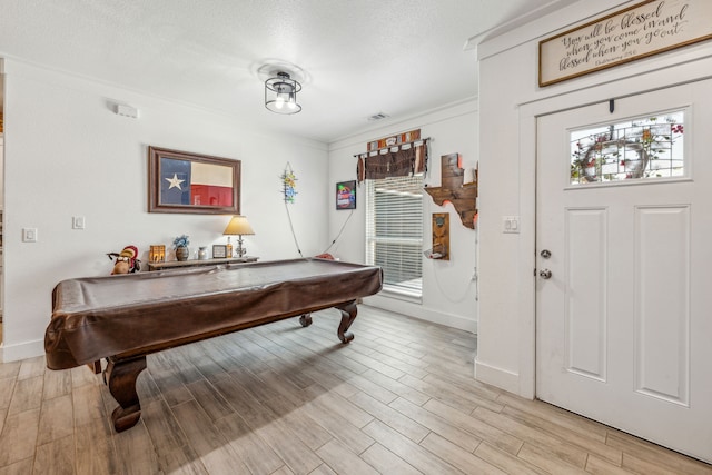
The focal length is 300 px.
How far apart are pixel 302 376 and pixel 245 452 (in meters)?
0.81

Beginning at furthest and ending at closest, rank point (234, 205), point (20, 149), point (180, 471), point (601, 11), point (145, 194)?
1. point (234, 205)
2. point (145, 194)
3. point (20, 149)
4. point (601, 11)
5. point (180, 471)

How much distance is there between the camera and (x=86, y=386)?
2.26 metres

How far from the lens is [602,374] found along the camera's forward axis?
1853 millimetres

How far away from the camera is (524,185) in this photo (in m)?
2.14

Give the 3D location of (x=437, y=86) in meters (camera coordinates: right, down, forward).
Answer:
(0.86, -1.59, 3.15)

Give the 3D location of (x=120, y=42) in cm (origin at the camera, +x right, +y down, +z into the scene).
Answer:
(-188, -156, 240)

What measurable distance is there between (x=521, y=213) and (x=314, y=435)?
1996mm

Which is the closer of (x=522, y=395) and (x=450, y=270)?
(x=522, y=395)

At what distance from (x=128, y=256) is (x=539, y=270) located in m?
3.78

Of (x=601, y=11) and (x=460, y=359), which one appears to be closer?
(x=601, y=11)

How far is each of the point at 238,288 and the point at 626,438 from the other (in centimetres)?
246

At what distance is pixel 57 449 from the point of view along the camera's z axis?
1.61 metres

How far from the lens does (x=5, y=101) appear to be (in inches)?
103

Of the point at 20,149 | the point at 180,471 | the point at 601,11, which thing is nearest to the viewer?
the point at 180,471

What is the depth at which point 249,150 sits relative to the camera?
4262 millimetres

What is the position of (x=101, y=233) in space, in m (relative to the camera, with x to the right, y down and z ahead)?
(-2.64, -0.05, 3.12)

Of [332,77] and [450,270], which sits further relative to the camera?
[450,270]

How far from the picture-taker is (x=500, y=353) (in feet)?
7.42

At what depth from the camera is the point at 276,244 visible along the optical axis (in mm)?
4566

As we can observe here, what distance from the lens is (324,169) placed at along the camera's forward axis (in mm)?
5203

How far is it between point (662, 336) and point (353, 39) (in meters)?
2.81

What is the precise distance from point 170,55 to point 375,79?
183 centimetres
